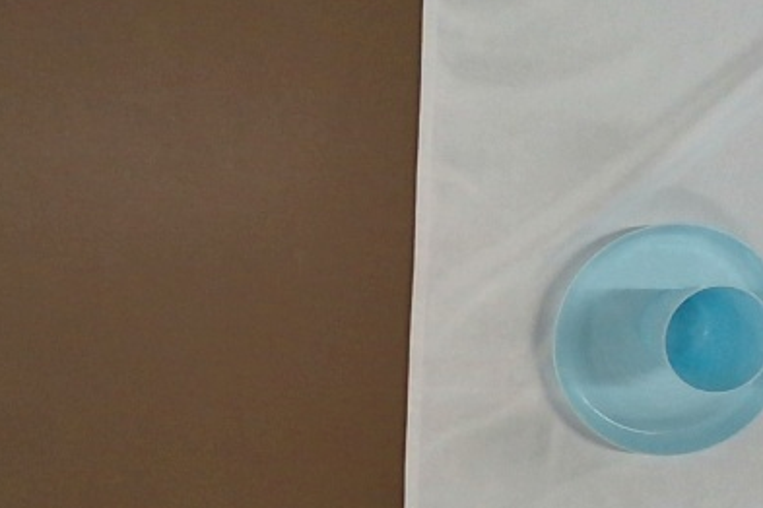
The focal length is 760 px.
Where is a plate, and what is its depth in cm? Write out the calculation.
Pixel: (604, 379)
Endpoints: (668, 225), (668, 454)
Apparent size = 454 - 225 = 229 px
Real size ≈ 18.5 cm
Distance from the camera = focal length × real size / apparent size = 760 × 18.5 / 229 = 61.4 cm
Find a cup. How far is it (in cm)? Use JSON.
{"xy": [719, 342], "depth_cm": 57.2}
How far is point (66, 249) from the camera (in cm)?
60.7
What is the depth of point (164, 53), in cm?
58.1
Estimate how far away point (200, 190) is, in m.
0.597
